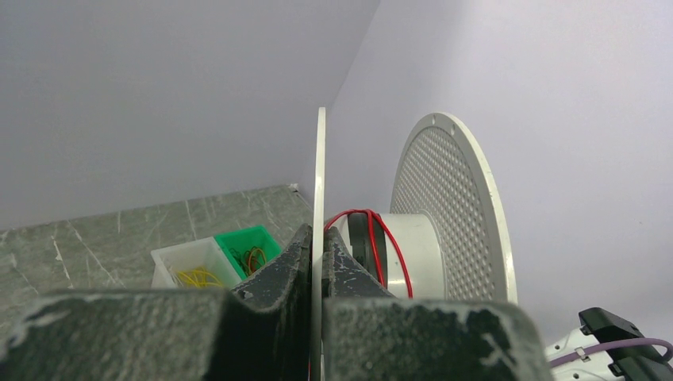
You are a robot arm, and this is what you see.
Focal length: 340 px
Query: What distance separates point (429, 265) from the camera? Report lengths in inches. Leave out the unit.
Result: 6.5
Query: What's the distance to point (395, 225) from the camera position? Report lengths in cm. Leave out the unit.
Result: 18.1
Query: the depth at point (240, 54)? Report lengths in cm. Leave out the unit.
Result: 69.5
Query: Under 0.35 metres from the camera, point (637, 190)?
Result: No
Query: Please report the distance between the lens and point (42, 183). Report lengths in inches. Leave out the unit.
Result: 23.7
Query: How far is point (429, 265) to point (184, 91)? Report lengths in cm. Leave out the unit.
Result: 65.1
